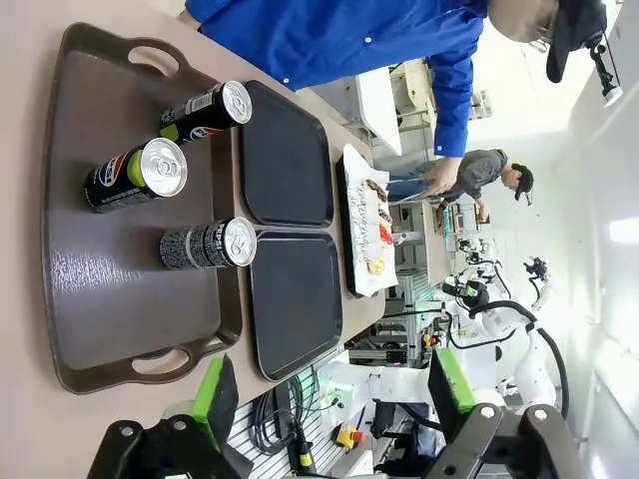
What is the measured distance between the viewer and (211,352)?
450 millimetres

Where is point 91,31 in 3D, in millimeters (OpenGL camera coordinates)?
(-257, 240, -298)

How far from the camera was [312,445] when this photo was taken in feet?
3.06

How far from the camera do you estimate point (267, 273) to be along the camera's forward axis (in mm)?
619

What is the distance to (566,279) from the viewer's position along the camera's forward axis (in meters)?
3.44

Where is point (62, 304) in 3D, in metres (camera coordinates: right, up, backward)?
(-0.255, -0.060, -0.293)

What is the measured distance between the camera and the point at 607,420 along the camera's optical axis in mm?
2309

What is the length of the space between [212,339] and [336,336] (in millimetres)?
416

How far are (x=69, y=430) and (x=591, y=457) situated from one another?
4.30 meters

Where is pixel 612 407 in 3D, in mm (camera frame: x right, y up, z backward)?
(2658, -1481, -2249)

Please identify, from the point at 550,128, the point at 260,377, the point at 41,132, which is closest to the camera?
the point at 41,132

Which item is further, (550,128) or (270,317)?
(550,128)

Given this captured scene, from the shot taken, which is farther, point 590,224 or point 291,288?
point 590,224

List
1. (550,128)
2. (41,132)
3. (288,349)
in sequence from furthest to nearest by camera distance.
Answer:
(550,128) > (288,349) > (41,132)

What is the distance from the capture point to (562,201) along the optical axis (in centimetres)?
343.1

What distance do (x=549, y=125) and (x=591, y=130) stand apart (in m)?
0.83

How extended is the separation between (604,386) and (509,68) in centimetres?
356.2

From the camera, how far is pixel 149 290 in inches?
15.61

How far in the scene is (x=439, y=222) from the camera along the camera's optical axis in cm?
263.3

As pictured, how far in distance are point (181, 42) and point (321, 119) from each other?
1.505 ft

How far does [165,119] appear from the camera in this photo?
1.318ft

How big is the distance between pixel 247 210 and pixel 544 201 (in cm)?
400.7

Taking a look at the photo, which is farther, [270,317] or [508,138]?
[508,138]
